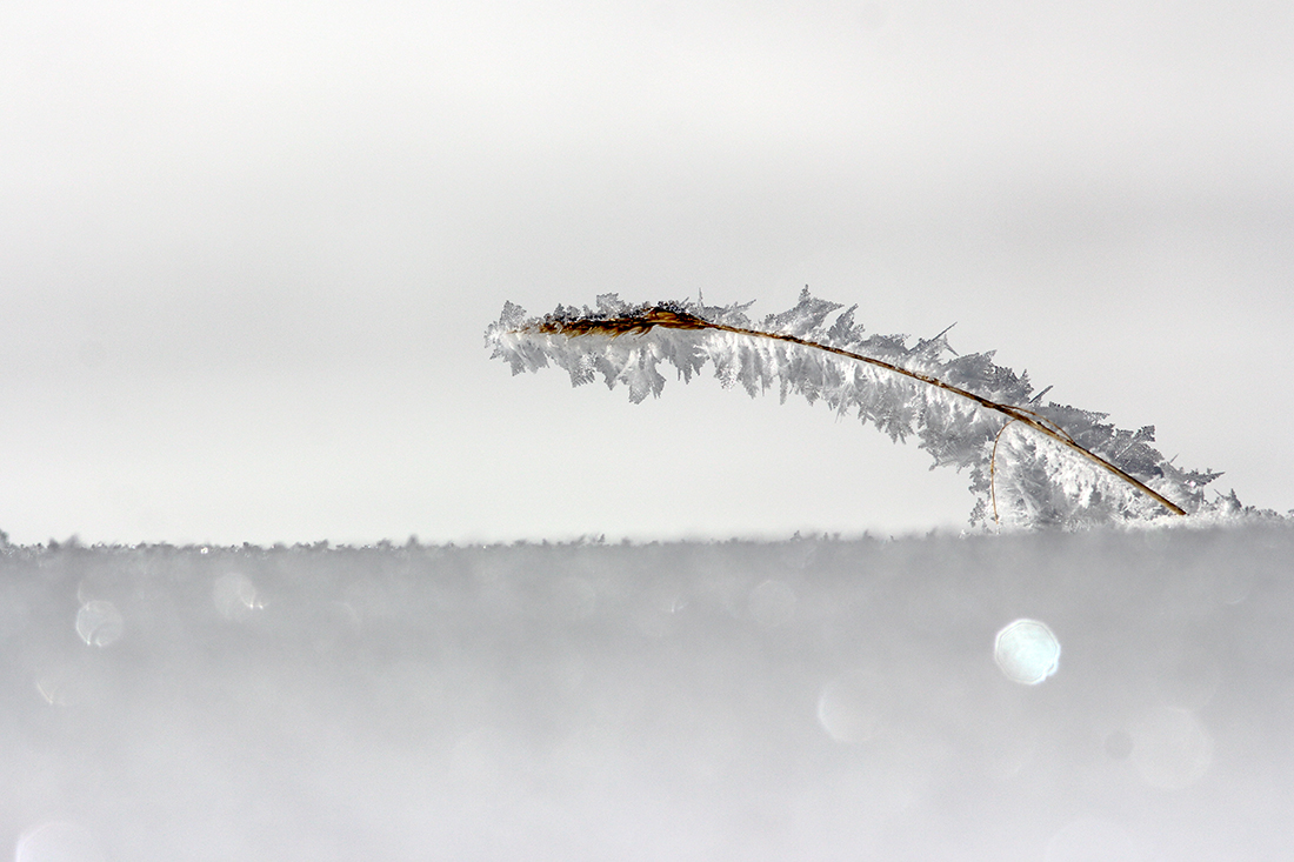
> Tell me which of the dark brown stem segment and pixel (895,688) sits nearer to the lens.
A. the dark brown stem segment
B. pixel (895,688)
B.
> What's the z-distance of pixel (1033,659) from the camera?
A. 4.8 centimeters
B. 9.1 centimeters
B.
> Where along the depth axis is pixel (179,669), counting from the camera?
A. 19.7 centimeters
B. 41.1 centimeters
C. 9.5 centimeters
C.
